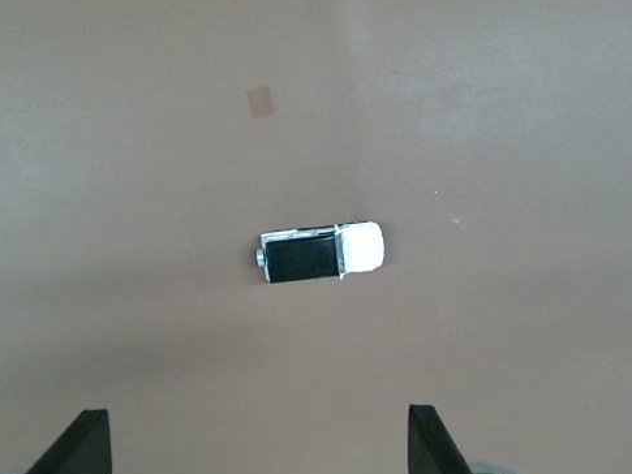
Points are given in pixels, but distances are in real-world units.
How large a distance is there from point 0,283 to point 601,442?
706 millimetres

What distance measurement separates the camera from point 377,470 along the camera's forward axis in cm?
59.2

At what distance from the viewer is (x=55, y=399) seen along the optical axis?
0.557m

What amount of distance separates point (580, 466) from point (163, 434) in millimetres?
487

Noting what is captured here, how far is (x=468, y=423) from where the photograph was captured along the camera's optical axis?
0.590 metres

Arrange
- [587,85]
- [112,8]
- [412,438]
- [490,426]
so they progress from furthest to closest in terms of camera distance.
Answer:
[490,426]
[587,85]
[112,8]
[412,438]

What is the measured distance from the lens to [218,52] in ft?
1.701

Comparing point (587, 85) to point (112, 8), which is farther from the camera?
point (587, 85)

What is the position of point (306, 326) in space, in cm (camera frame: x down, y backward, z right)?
(9.9, -56.5, -1.1)

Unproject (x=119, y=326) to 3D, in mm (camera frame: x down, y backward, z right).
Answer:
(99, -551, -218)

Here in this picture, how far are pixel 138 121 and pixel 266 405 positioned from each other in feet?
1.127

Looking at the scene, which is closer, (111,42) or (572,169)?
(111,42)

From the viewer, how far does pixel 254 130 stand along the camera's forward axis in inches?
20.96

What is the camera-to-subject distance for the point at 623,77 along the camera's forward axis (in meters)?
0.547

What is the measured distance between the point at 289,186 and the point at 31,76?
11.59 inches

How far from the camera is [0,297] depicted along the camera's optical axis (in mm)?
538

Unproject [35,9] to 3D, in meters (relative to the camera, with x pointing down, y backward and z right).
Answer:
(-0.235, -0.501, -0.289)

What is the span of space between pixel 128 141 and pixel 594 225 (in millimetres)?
516

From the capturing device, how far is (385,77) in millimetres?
533

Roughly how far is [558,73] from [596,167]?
11.0 cm

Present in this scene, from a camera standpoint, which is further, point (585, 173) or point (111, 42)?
point (585, 173)

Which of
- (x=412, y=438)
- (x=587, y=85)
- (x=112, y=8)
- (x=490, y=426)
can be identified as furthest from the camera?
(x=490, y=426)

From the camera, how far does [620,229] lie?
0.570m
